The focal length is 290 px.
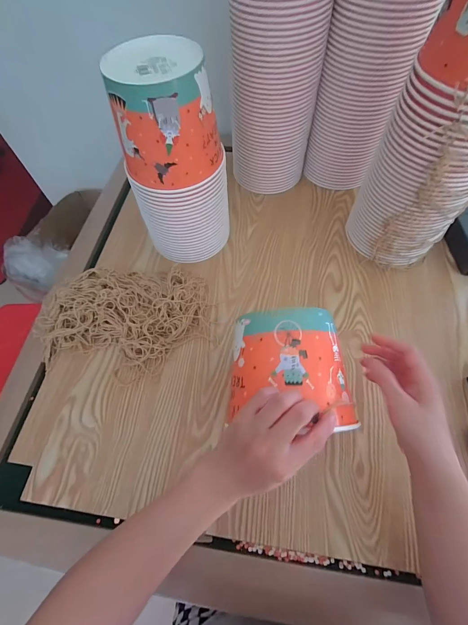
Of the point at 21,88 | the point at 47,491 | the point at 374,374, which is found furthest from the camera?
the point at 21,88

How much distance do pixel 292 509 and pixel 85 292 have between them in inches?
18.03

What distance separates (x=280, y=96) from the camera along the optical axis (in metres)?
0.540

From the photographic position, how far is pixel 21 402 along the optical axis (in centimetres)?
47.5

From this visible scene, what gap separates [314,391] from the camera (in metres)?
0.307

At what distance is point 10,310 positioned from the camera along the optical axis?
78.7 cm

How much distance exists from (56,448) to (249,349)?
1.120 ft

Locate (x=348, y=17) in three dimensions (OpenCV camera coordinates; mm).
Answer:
(182, -466, 465)

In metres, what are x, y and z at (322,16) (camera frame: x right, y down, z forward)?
(0.139, -0.465, 0.463)

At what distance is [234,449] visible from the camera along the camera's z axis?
0.910ft

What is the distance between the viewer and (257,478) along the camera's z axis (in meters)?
0.254

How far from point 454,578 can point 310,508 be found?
6.07 inches

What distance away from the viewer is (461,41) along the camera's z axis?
312 mm

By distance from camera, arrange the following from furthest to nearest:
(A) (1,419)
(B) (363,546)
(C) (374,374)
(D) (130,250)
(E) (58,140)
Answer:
(E) (58,140) > (D) (130,250) > (A) (1,419) > (B) (363,546) > (C) (374,374)

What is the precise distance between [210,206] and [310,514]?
50.8 cm

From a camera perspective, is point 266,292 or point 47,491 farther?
point 266,292

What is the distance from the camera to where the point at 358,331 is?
1.668ft

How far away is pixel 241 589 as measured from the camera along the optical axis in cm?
47.2

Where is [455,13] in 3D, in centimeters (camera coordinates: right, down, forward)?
(23.3, -31.4, 30.9)

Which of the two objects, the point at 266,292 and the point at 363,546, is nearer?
the point at 363,546

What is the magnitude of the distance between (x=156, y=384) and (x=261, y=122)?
52.8 cm

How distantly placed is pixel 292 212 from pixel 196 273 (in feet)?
0.844

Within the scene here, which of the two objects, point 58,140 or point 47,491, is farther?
point 58,140
